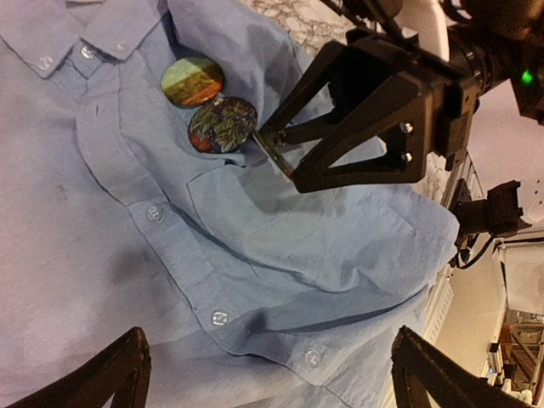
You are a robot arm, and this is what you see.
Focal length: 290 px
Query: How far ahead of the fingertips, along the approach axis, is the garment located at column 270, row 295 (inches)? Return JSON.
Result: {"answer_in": 4.0}
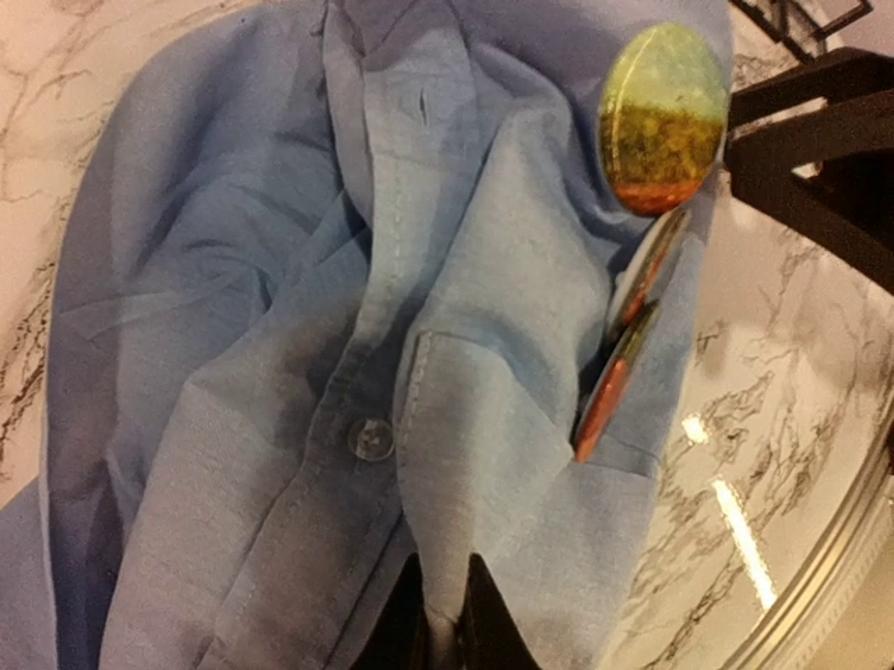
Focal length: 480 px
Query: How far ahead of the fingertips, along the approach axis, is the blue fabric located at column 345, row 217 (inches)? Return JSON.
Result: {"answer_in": 4.4}
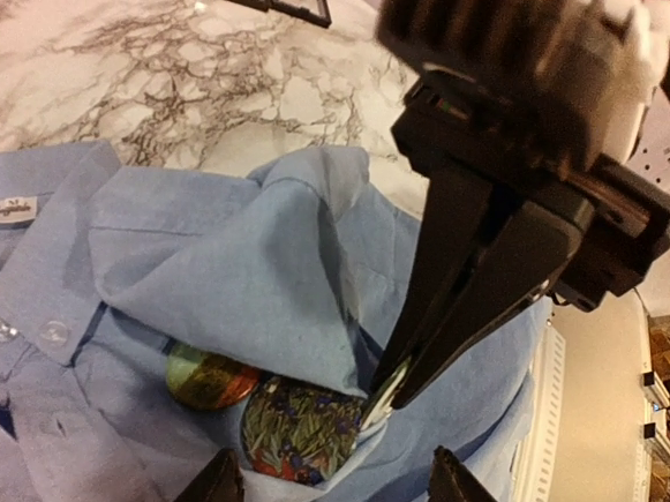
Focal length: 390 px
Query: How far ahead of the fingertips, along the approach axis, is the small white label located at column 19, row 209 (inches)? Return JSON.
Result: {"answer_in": 3.6}
